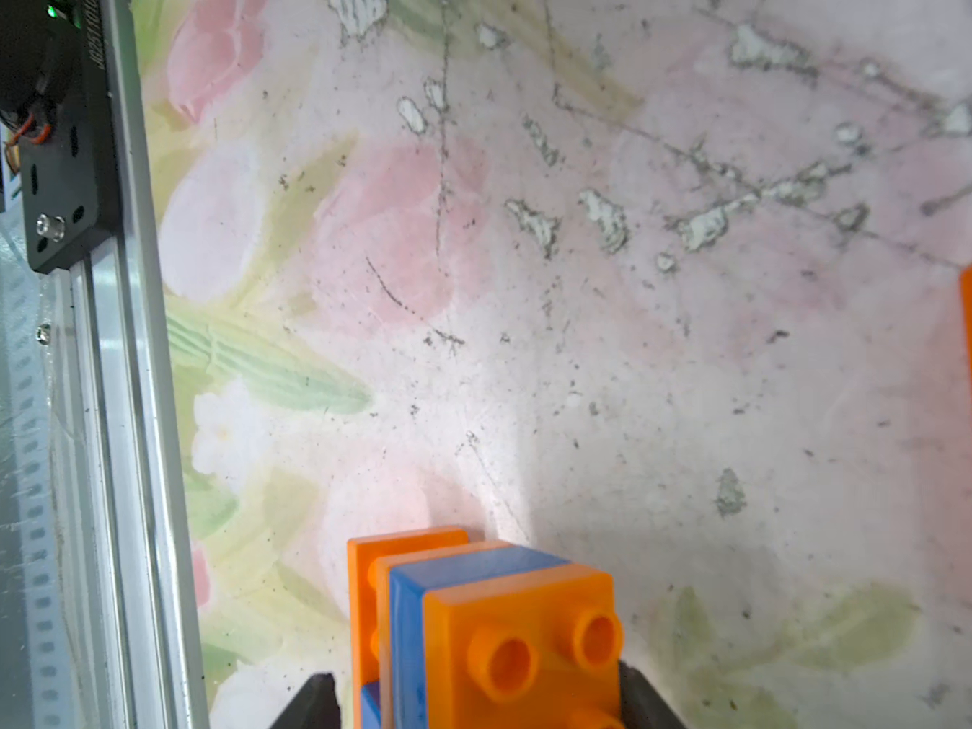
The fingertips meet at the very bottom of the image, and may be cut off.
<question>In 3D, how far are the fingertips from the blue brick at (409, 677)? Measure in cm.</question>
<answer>1.8 centimetres</answer>
